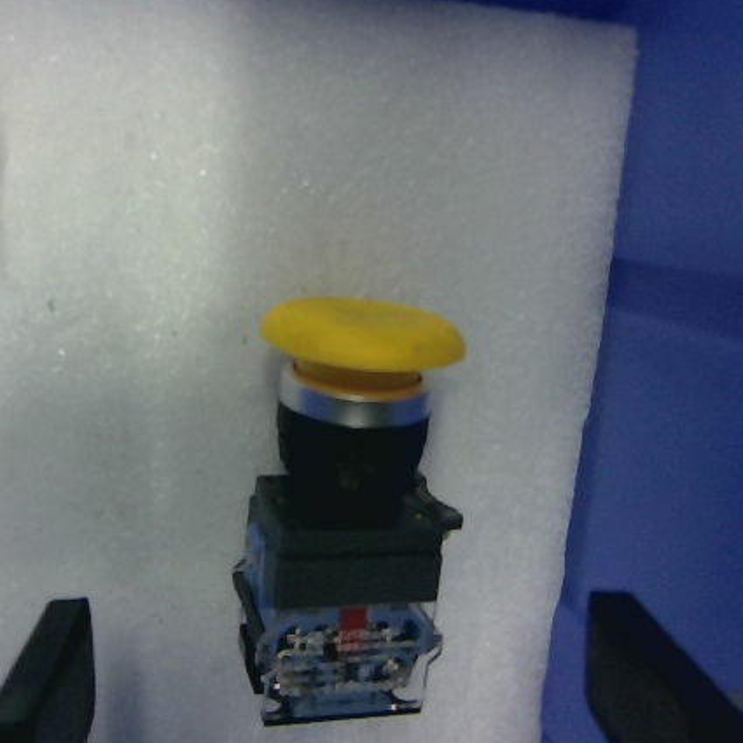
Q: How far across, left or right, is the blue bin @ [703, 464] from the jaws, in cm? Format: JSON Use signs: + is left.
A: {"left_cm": -6.9}
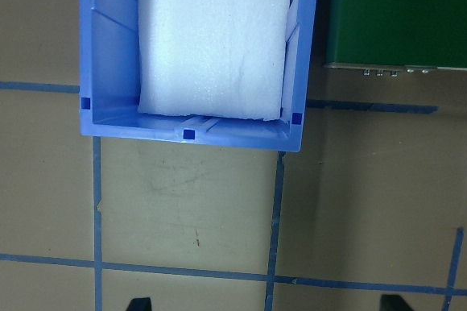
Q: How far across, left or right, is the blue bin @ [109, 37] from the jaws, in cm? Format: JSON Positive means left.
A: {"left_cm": 13.3}
